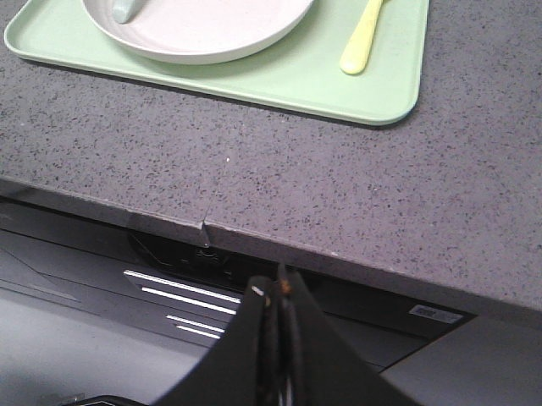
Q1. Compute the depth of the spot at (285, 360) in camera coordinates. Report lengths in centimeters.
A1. 9.1 centimeters

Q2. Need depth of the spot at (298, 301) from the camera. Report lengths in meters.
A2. 0.096 meters

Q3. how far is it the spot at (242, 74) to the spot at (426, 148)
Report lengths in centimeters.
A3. 16.8 centimeters

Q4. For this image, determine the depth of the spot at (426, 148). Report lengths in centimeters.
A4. 33.0 centimeters

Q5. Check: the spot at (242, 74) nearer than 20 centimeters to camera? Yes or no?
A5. no

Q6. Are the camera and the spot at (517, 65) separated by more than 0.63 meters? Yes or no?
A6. no

